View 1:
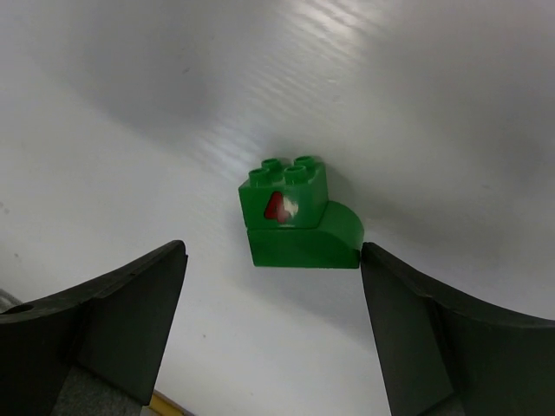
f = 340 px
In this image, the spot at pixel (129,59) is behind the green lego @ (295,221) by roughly 24 millimetres.
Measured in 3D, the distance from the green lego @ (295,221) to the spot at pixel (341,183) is 34 millimetres.
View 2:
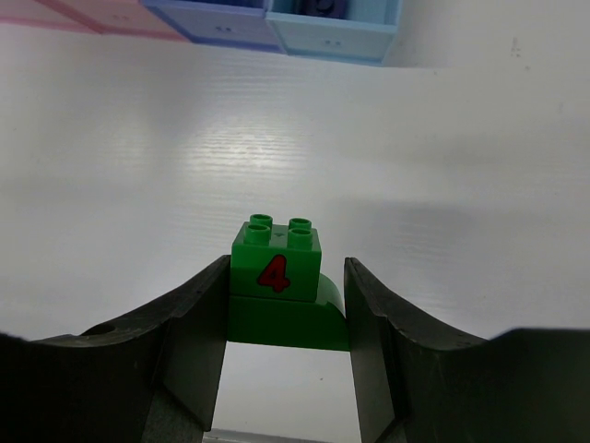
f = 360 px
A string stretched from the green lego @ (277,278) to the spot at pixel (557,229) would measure 254 millimetres.
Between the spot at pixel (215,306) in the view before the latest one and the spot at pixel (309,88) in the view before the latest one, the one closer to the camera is the spot at pixel (309,88) in the view before the latest one.
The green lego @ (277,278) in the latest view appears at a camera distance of 125 millimetres.
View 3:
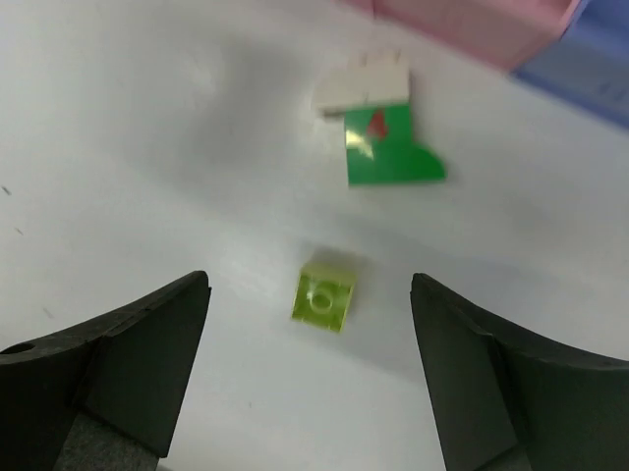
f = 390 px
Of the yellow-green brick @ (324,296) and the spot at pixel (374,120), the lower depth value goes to the spot at pixel (374,120).
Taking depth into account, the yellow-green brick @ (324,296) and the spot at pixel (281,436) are 120 millimetres apart.
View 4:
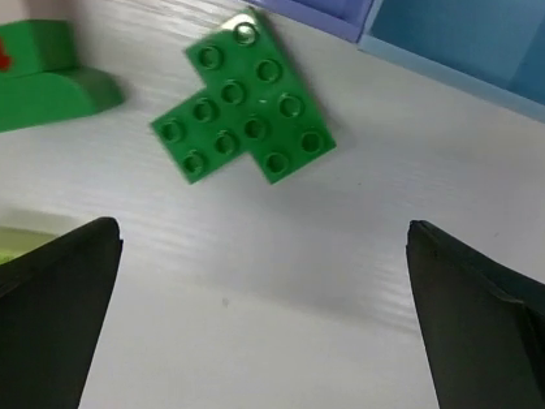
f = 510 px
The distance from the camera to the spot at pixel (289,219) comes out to 231 millimetres.
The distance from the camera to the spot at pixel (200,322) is 253 millimetres.
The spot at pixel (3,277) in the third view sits 285 millimetres from the camera.
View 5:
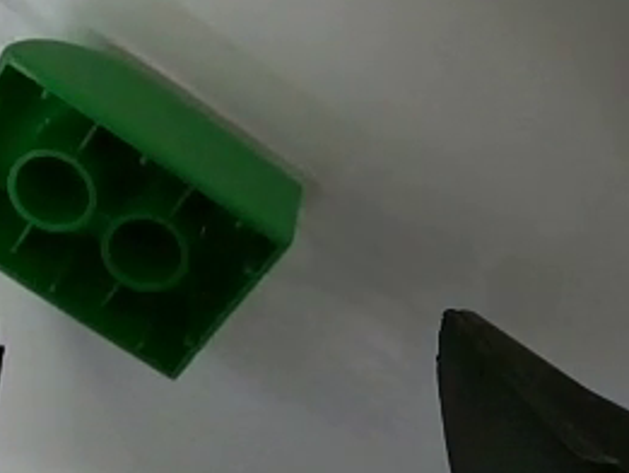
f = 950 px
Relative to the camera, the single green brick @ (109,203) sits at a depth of 133 millimetres.
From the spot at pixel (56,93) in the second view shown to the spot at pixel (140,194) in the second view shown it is 107 millimetres.
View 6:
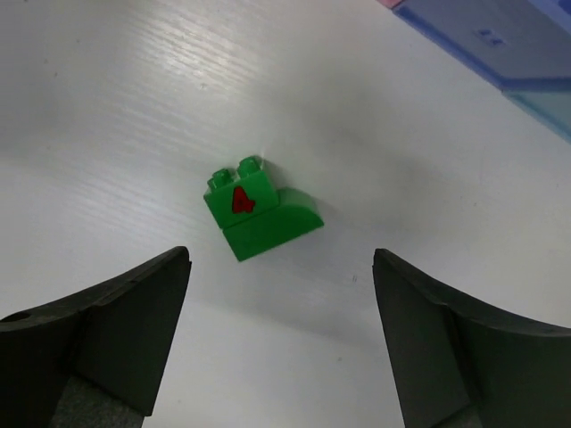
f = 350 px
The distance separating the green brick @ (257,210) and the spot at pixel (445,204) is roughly 114 millimetres.
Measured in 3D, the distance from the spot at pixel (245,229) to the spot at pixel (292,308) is 78 millimetres.
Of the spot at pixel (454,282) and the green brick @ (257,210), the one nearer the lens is the green brick @ (257,210).
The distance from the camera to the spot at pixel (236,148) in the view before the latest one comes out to 145 millimetres.
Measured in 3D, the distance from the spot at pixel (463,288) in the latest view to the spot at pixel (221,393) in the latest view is 179 millimetres.
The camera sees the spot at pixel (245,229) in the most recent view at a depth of 172 millimetres.
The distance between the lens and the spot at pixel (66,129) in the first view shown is 193 millimetres.
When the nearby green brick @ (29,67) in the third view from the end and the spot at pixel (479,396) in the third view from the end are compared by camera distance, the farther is the nearby green brick @ (29,67) in the third view from the end.
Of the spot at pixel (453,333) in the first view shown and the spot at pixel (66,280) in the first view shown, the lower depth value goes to the spot at pixel (453,333) in the first view shown.
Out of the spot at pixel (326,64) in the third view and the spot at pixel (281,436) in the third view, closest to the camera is the spot at pixel (326,64) in the third view.
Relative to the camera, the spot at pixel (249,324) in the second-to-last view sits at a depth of 166 millimetres.
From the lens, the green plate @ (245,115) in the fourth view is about 198 millimetres away.
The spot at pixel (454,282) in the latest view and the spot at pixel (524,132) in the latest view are 98 millimetres apart.
